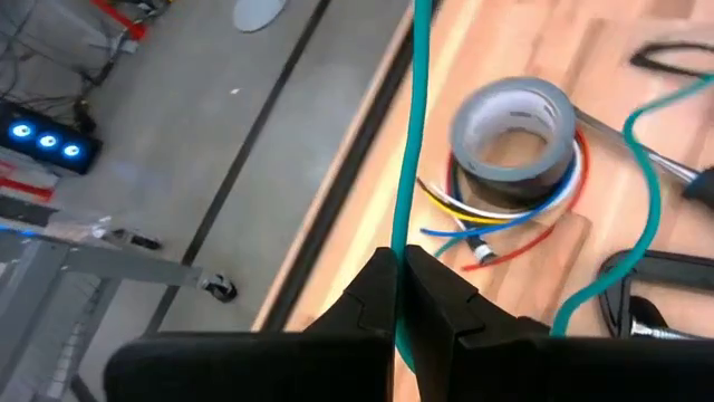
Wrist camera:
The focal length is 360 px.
the spool at (521, 104) how wide
In cm, please. Round it. Spell it out.
Answer:
Ten centimetres
How far off is the spool at (521, 104) from whoever took this picture? In cm, please. Round it. Spell it out.
Answer:
Thirty-four centimetres
